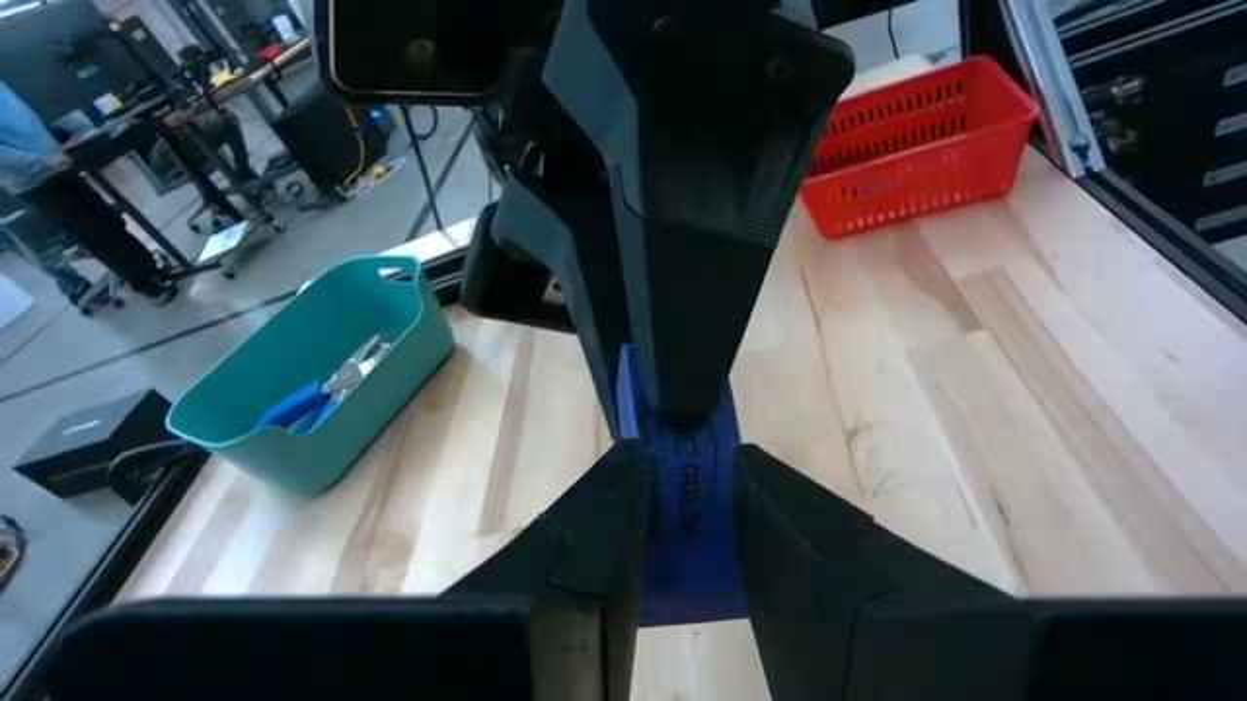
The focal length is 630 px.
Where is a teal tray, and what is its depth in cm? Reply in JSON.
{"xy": [371, 298], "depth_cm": 58.2}
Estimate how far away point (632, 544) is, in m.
0.08
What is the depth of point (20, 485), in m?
2.75
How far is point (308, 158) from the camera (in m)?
3.60
